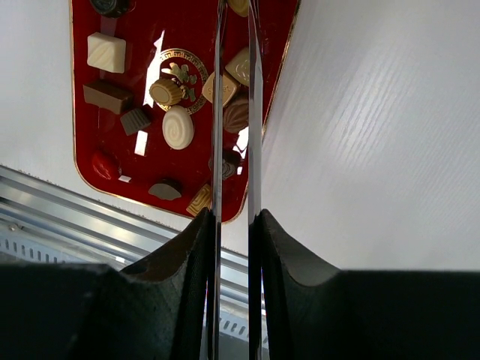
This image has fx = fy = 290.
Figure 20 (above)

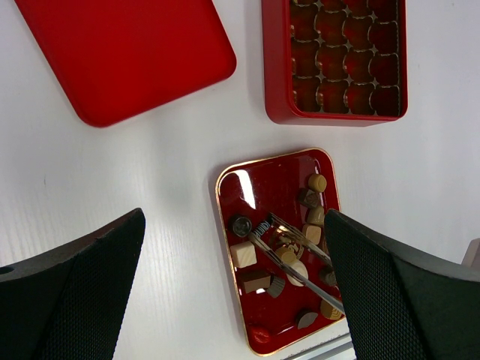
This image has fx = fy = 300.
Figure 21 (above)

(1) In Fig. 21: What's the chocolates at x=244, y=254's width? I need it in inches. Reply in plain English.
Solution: The estimated width of the chocolates at x=244, y=254 is 1.1 inches.
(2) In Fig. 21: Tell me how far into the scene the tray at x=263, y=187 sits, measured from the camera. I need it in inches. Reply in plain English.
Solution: The camera sees the tray at x=263, y=187 at a depth of 14.6 inches.
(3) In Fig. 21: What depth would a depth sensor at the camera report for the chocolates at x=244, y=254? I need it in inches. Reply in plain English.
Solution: The image puts the chocolates at x=244, y=254 at a depth of 13.7 inches.
